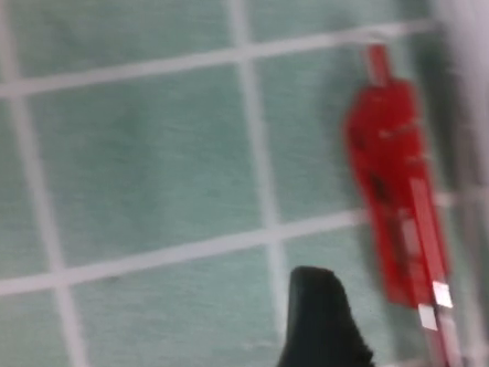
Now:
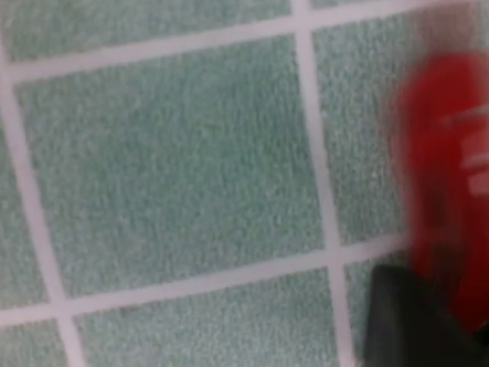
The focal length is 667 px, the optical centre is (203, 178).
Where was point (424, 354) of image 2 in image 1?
on the gripper
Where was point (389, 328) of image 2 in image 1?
on the gripper
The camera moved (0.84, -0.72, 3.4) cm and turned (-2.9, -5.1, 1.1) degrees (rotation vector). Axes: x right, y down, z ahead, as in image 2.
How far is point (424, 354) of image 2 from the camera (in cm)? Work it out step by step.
Match in image 1: it moves with the camera, so can't triangulate
Depth by eye ≈ 8.4 cm
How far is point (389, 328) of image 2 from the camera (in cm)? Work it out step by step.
Match in image 1: it moves with the camera, so can't triangulate
Depth by eye ≈ 9.9 cm
